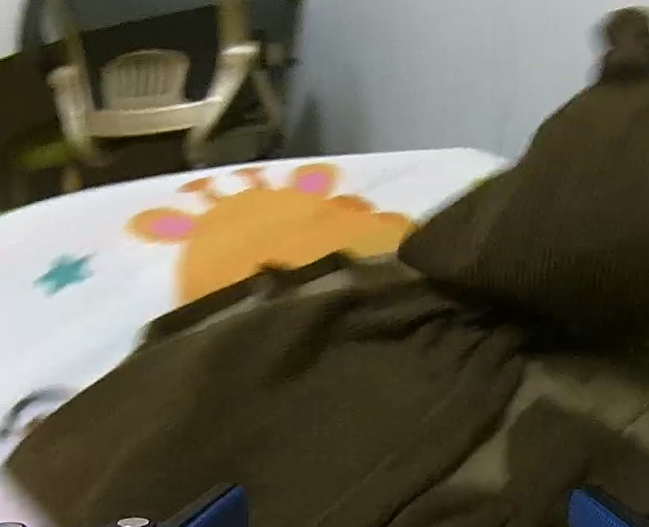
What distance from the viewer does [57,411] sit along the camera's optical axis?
10.32 inches

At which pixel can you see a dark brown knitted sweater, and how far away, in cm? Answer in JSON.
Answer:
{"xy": [326, 413], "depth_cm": 25.2}

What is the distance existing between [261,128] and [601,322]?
3.601 ft

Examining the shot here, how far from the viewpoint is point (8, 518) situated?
219mm

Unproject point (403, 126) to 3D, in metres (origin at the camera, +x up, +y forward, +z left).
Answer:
(0.309, 1.275, -0.169)

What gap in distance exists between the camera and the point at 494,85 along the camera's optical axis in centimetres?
98.4

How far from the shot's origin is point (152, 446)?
0.231 meters

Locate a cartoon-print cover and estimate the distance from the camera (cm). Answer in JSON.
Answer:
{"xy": [16, 321], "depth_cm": 35.5}

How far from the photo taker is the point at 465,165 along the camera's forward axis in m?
0.513

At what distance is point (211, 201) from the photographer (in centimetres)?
46.5

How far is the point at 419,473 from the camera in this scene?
218mm

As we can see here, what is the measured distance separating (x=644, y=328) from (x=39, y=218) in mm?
471

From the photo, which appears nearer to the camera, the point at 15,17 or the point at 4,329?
the point at 4,329

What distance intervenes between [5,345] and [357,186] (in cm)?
29.3

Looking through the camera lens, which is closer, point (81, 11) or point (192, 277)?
point (192, 277)

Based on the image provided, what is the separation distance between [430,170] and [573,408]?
30.1cm

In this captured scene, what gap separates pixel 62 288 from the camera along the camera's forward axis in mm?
383

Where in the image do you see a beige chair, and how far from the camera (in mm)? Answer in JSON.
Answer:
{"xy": [148, 48], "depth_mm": 1183}

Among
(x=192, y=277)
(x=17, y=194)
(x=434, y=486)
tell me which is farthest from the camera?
(x=17, y=194)

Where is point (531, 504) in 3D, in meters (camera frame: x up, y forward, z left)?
(-0.094, 0.204, -0.080)
